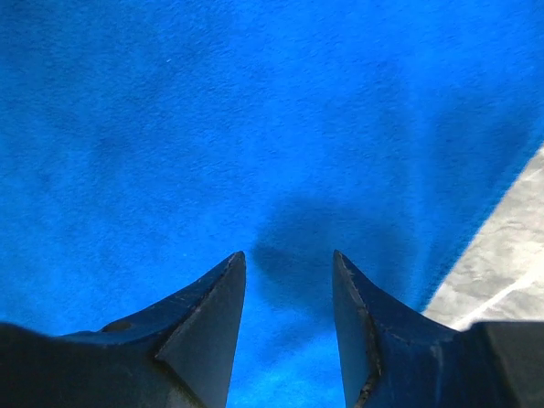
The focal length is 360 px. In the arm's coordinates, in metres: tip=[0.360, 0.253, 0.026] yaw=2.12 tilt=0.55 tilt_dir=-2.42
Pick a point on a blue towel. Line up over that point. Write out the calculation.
Blue towel: at (179, 134)
Spot straight below the gripper: (290, 252)
Error right in the image ≈ -0.044 m
Error up in the image ≈ 0.050 m
Image right, in the arm's axes = (cos(yaw), sin(yaw)) = (cos(2.12), sin(2.12)) = (-0.522, 0.853)
Image up, in the arm's axes = (-sin(yaw), cos(yaw)) = (-0.853, -0.522)
Move = error right · image right + error up · image up = -0.044 · (-0.522, 0.853) + 0.050 · (-0.853, -0.522) = (-0.020, -0.064) m
New position = tip + move = (0.360, 0.253) + (-0.020, -0.064) = (0.340, 0.189) m
Length of the move = √((-0.020)² + (-0.064)²) = 0.067 m
Already lined up (within 0.02 m)? 0.067 ≥ 0.02, so no
